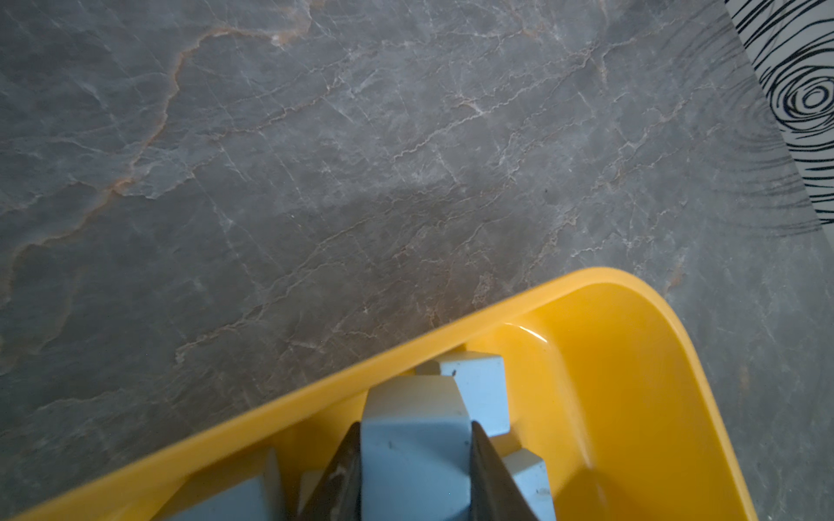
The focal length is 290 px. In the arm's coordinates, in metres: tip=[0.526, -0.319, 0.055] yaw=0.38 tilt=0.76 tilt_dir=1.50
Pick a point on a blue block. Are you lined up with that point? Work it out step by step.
Blue block: at (413, 450)
Spot straight below the gripper: (414, 427)
Offset right in the picture ≈ -0.007 m
Offset up in the picture ≈ -0.001 m
Picture right, in the arm's axes = (cos(yaw), sin(yaw)) = (cos(0.38), sin(0.38)) = (0.929, 0.371)
Picture up, in the arm's axes = (-sin(yaw), cos(yaw)) = (-0.371, 0.929)
Move = offset right × picture right + offset up × picture up = -0.007 × (0.929, 0.371) + (-0.001) × (-0.371, 0.929) = (-0.006, -0.004) m
Goal = tip + move = (0.526, -0.319) + (-0.006, -0.004) = (0.520, -0.323) m
Length of the move = √((-0.006)² + (-0.004)²) = 0.007 m
Lined up (within 0.02 m)? 0.007 < 0.02, so yes
